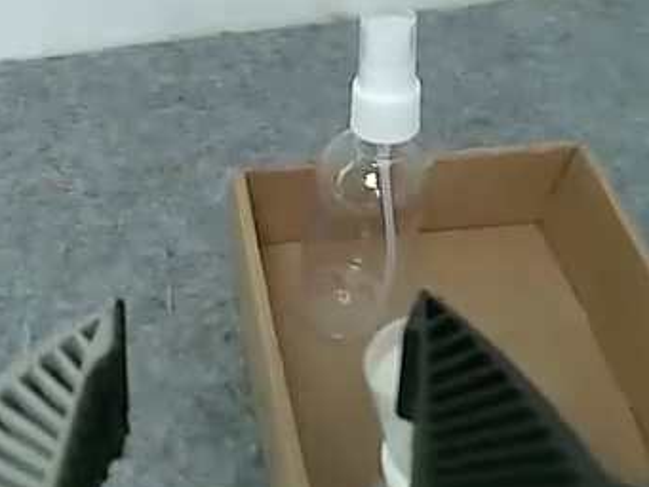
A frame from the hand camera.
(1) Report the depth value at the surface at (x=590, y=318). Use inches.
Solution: 15.6 inches.
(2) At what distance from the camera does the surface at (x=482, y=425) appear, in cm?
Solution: 10.1 centimeters.
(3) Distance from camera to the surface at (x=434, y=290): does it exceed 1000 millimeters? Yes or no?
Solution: No.
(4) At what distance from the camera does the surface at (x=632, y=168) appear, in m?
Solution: 0.452 meters.
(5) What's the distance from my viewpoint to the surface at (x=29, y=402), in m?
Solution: 0.099 meters.
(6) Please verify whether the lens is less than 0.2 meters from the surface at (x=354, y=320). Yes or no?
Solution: No.
